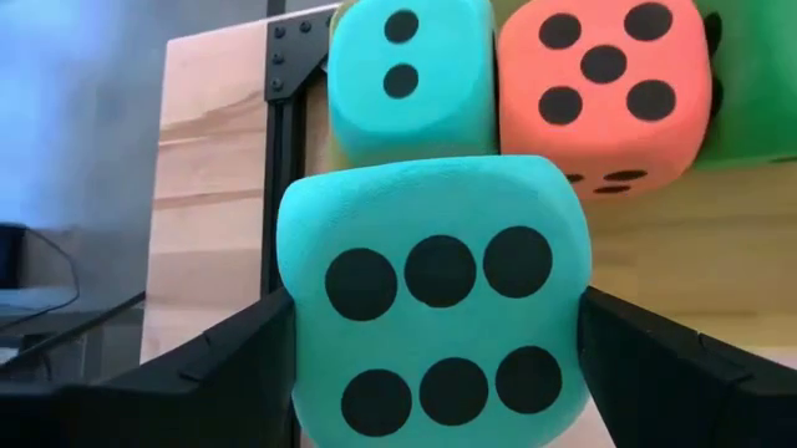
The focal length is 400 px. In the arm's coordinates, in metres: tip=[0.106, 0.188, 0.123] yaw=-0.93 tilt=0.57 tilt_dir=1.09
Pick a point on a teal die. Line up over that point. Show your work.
Teal die: at (411, 91)
Spot straight below the gripper: (439, 297)
Gap right in the image ≈ -0.022 m
Gap up in the image ≈ 0.090 m
Image right, in the arm's axes = (cos(yaw), sin(yaw)) = (cos(-0.93), sin(-0.93)) = (0.598, -0.802)
Image up, in the arm's axes = (-sin(yaw), cos(yaw)) = (0.802, 0.598)
Move = gap right × image right + gap up × image up = -0.022 × (0.598, -0.802) + 0.090 × (0.802, 0.598) = (0.059, 0.071) m
Target = tip + move = (0.106, 0.188) + (0.059, 0.071) = (0.165, 0.259) m
Length of the move = √(0.059² + 0.071²) = 0.092 m
Lined up to begin with (within 0.02 m)? 0.092 ≥ 0.02, so no
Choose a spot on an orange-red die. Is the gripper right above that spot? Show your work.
Orange-red die: at (604, 69)
Spot straight below the gripper: (439, 297)
Gap right in the image ≈ 0.058 m
Gap up in the image ≈ 0.088 m
Image right, in the arm's axes = (cos(yaw), sin(yaw)) = (cos(-0.93), sin(-0.93)) = (0.598, -0.802)
Image up, in the arm's axes = (-sin(yaw), cos(yaw)) = (0.802, 0.598)
Move = gap right × image right + gap up × image up = 0.058 × (0.598, -0.802) + 0.088 × (0.802, 0.598) = (0.105, 0.006) m
Target = tip + move = (0.106, 0.188) + (0.105, 0.006) = (0.211, 0.194) m
Length of the move = √(0.105² + 0.006²) = 0.105 m
Lined up (within 0.02 m)? 0.105 ≥ 0.02, so no
